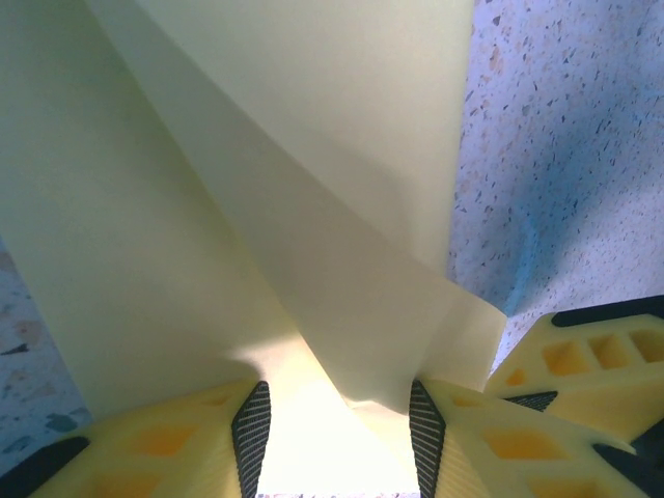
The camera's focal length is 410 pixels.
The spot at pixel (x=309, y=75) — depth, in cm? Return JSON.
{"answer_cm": 7.3}
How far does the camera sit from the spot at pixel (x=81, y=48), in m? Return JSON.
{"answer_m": 0.051}
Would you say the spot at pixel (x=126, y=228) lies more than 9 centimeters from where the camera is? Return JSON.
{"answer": false}
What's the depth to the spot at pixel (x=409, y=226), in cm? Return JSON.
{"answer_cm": 10.5}
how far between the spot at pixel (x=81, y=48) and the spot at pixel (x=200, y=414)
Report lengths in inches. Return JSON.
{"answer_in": 2.3}
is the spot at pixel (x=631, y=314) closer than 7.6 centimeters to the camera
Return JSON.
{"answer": false}
